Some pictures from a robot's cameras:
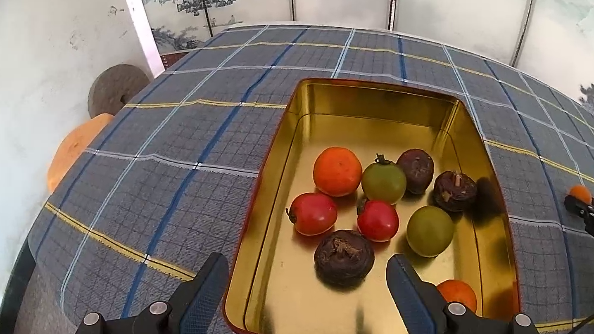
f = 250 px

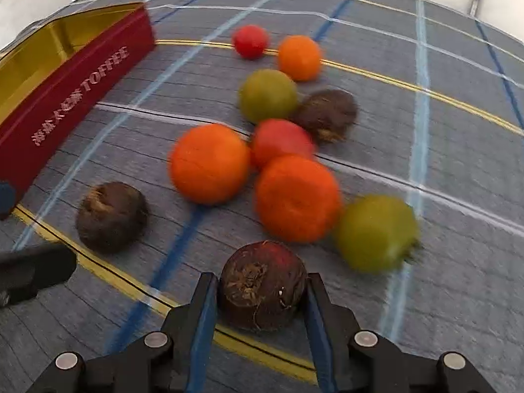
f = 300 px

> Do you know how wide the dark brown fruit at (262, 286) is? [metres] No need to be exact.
0.03 meters
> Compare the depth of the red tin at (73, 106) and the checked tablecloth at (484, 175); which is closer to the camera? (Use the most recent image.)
the checked tablecloth
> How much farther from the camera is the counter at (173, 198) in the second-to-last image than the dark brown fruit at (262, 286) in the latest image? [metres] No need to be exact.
0.12 meters
